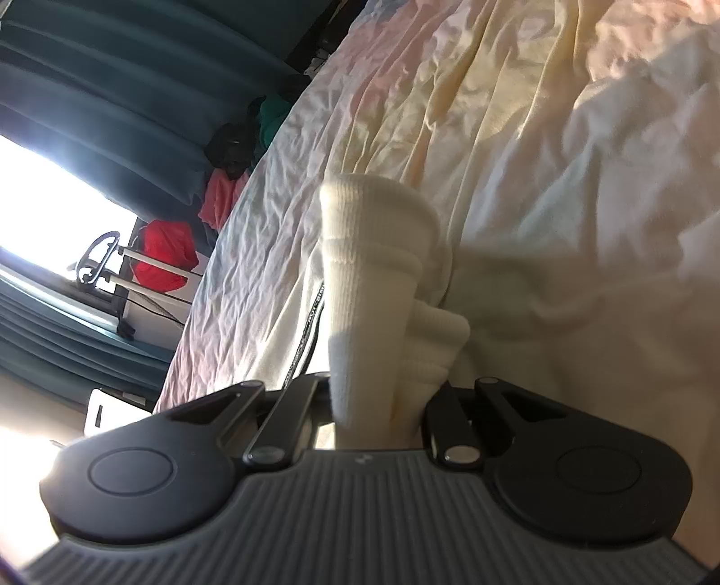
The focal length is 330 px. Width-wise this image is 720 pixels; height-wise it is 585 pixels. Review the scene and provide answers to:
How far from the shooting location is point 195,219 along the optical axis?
1.367 m

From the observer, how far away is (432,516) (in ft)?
0.145

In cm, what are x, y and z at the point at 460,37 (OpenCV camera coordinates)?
(9.2, -24.5, 26.2)

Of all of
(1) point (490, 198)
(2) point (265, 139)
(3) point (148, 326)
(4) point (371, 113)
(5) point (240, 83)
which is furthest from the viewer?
(3) point (148, 326)

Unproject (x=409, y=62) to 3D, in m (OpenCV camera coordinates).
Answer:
(0.047, -0.250, 0.322)

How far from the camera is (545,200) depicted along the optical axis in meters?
0.156

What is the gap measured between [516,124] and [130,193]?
1.697m

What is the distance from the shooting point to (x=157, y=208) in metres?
1.378

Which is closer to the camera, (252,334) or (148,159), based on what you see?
(252,334)

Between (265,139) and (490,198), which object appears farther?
(265,139)

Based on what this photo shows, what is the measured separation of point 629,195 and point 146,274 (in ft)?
5.100

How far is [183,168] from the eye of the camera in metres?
1.360

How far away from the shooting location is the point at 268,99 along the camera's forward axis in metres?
1.045

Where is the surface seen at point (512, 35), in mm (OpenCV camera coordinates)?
(120, -205, 204)

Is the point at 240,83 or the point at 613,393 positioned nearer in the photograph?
the point at 613,393

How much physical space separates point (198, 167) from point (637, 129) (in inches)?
65.13

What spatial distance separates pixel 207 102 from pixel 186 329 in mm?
1199

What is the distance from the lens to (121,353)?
1575 millimetres

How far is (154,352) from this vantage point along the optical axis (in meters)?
1.707

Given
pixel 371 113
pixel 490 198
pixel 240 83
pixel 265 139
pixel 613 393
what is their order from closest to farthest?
pixel 613 393
pixel 490 198
pixel 371 113
pixel 265 139
pixel 240 83

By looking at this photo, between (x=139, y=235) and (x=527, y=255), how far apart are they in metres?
1.517

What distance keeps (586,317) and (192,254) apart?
1.477m

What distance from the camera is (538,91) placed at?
17.5 cm
